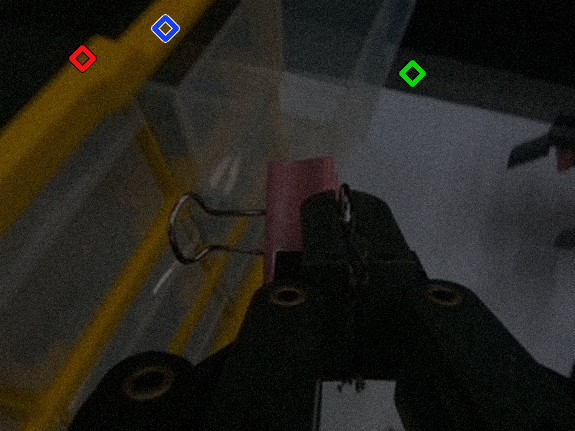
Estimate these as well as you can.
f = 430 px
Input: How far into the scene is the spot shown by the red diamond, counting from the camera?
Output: That's 16.2 cm.
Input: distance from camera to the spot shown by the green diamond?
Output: Maybe 141.6 cm.
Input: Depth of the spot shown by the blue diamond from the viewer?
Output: Maybe 18.4 cm.
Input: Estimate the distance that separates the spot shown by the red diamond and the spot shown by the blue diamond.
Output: My estimate is 3.9 cm.
